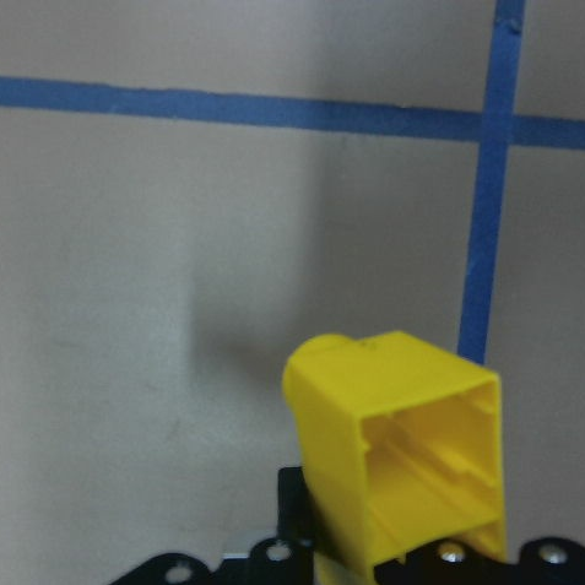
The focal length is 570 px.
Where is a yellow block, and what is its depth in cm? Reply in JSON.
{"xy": [374, 401], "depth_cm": 10.7}
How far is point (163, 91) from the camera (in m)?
0.20
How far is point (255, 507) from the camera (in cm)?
21.1
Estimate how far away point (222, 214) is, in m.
0.20
